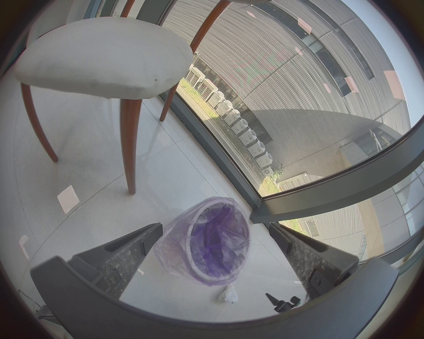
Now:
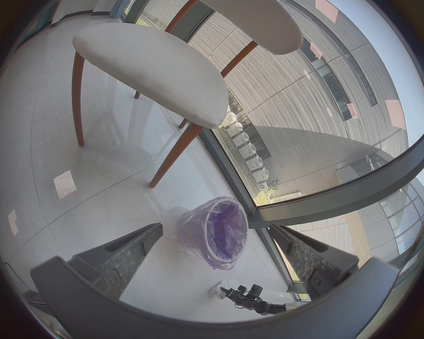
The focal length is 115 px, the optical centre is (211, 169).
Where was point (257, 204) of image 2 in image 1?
[262, 195]
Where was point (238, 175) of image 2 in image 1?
[237, 165]
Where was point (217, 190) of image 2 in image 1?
[213, 186]
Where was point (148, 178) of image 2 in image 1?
[126, 185]
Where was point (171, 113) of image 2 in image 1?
[149, 107]
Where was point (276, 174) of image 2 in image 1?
[280, 157]
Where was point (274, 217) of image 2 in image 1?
[280, 210]
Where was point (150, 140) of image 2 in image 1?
hidden
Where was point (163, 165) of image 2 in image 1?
[126, 170]
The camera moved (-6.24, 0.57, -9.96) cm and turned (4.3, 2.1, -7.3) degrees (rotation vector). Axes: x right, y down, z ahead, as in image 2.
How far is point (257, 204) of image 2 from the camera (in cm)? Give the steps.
In image 1: (262, 195)
Lens distortion: small
Without the rotation = (262, 195) rotated by (-4.3, -2.1, 7.3) degrees = (254, 210)
Disparity in y = 210 - 204 = 6 px, too small to triangulate
Estimated depth ≈ 84.3 cm
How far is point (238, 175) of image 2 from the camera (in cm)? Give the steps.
In image 1: (237, 165)
Lens distortion: small
Without the rotation = (237, 165) rotated by (-4.3, -2.1, 7.3) degrees = (232, 177)
Disparity in x = 232 - 238 = -6 px, too small to triangulate
Estimated depth ≈ 83.0 cm
